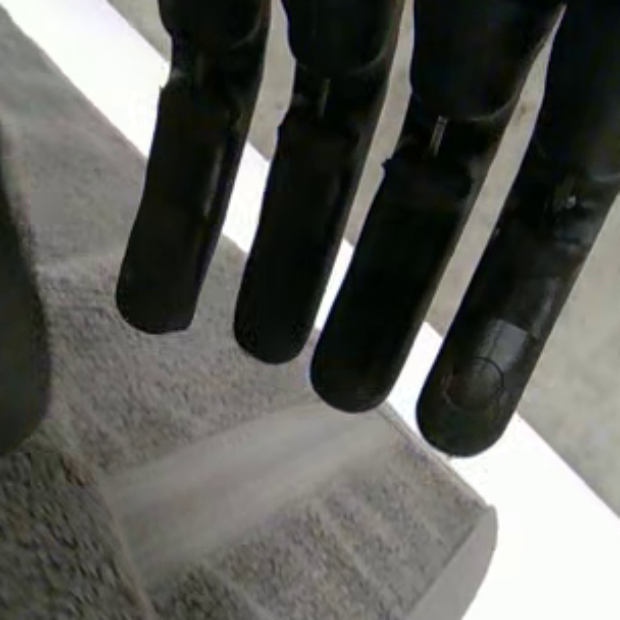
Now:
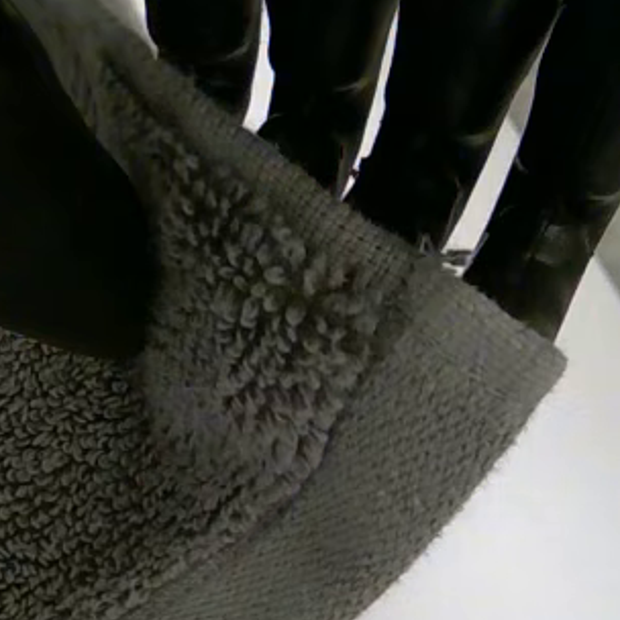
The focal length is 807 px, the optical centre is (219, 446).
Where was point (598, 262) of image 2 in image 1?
[552, 450]
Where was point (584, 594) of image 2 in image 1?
out of view
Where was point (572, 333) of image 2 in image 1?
[579, 533]
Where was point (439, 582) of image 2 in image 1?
out of view
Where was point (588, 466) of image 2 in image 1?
out of view
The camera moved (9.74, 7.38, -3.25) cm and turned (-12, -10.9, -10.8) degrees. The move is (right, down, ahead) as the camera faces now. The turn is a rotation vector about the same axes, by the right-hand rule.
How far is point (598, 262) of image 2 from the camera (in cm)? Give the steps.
In image 1: (552, 450)
Lens distortion: small
Corrected for the turn = (552, 450) rotated by (12, 10.9, 10.8) degrees = (764, 357)
Shift in x = 764 - 598 = 166 px
Pixels from centre = 764 - 219 = 545 px
Depth = (focal length * move right - pixels from centre * move ahead) / shift = (807 * 9.74 - 545 * (-3.25)) / 166 = (7860.18 - (-1771.25)) / 166 = 9631.43 / 166 = 58.0 cm
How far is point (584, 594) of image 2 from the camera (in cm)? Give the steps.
In image 1: out of view, so can't triangulate
Estimated depth ~ 36.7 cm
